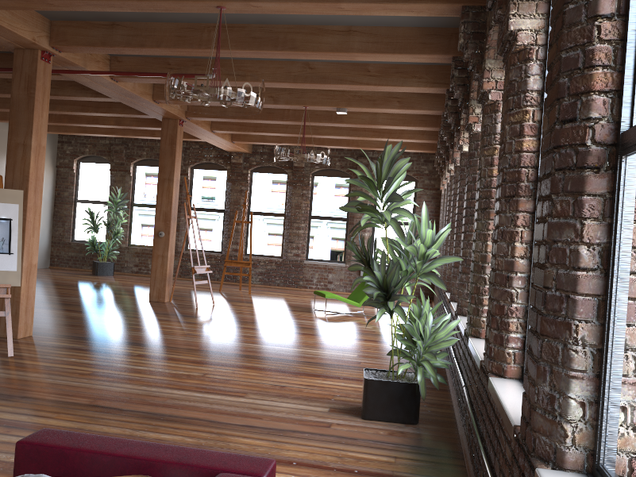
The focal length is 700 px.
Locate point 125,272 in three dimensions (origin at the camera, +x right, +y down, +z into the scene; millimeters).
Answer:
(-4658, 828, 16865)

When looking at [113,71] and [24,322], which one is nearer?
[24,322]

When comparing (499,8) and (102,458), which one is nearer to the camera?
(102,458)

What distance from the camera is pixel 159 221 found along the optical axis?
38.4ft

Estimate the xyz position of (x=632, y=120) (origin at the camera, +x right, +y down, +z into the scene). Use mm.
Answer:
(932, -352, 2131)

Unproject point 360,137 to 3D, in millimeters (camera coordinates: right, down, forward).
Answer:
(755, -1820, 12723)

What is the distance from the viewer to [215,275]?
54.2 feet

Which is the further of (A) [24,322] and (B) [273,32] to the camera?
(A) [24,322]

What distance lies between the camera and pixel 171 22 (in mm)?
7086

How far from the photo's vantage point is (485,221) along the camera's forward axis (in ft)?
16.9

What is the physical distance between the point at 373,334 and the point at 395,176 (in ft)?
16.1

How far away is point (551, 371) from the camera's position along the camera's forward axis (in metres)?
2.30

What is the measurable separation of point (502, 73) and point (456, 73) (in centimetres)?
167

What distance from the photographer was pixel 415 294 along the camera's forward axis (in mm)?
15897

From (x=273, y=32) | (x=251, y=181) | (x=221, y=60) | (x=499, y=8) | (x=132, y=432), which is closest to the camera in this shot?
(x=499, y=8)

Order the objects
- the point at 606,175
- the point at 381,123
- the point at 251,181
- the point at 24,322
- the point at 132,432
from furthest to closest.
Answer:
1. the point at 251,181
2. the point at 381,123
3. the point at 24,322
4. the point at 132,432
5. the point at 606,175

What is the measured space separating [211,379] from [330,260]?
33.6ft

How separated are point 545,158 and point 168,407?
3597mm

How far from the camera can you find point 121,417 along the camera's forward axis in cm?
479

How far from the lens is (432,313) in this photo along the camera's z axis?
562 cm

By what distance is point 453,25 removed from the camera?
664cm

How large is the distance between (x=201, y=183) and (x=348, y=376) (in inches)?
425

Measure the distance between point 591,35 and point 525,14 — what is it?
1540mm
